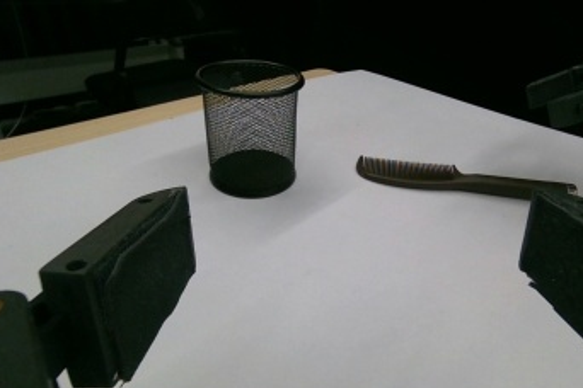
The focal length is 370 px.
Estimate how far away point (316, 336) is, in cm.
22.6
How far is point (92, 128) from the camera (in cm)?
46.0
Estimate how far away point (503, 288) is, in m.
0.272
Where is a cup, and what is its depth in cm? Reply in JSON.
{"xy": [239, 119], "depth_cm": 29.2}
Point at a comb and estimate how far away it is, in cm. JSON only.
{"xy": [428, 176], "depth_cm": 38.3}
